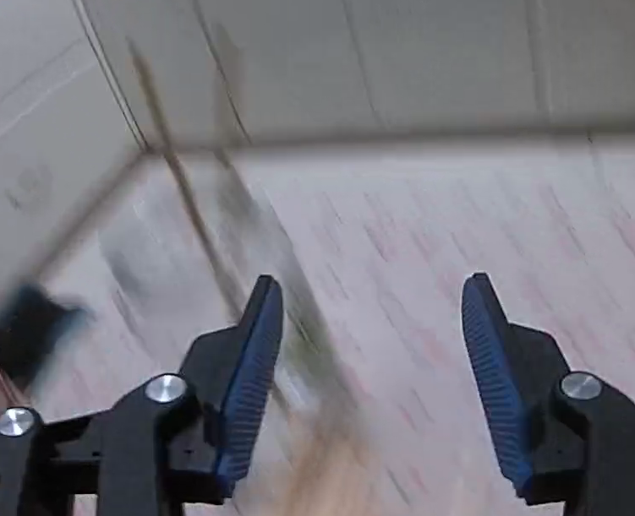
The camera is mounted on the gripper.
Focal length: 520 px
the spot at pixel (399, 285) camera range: 31.3 centimetres.
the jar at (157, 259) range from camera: 40.2 centimetres.
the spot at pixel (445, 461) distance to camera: 22.4 centimetres.
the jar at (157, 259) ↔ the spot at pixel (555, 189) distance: 30.1 centimetres.
